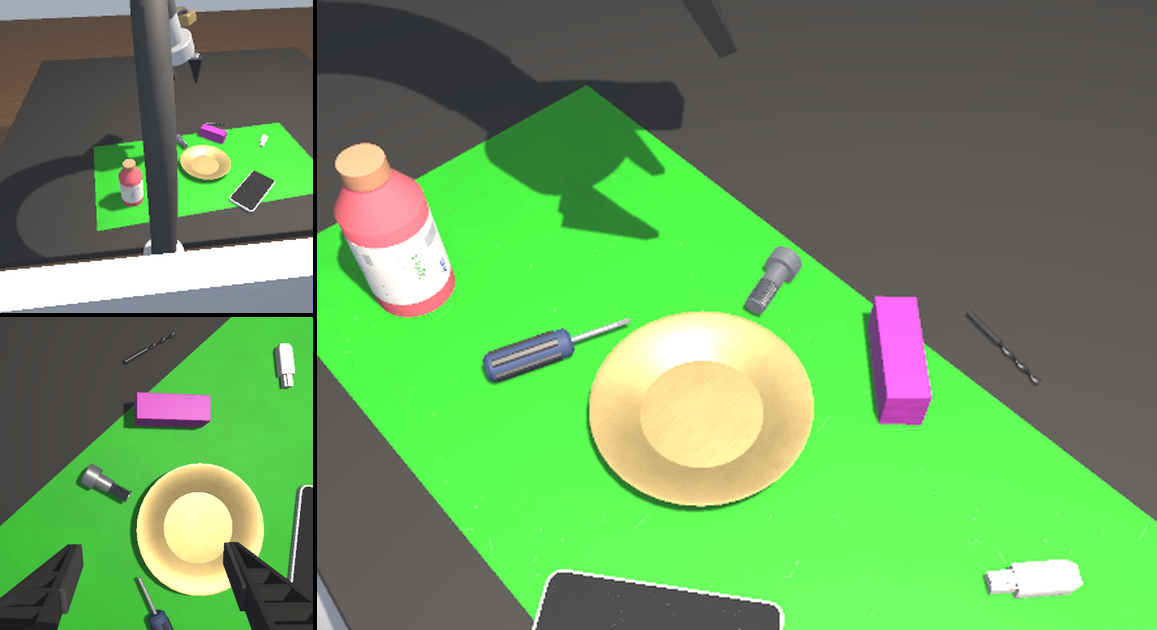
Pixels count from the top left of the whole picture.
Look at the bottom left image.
**Question:** Say whether the bolt at (103, 482) is located less than 10 centimeters from the camera that shot this. Answer yes or no.
**Answer:** No.

**Question:** Find the real distance, not the image one, between the screwdriver at (157, 615) and the bolt at (103, 482).
**Answer:** About 15.6 centimeters.

**Question:** Quick one: depth of the surface at (80, 477)?
**Answer:** About 36.5 centimeters.

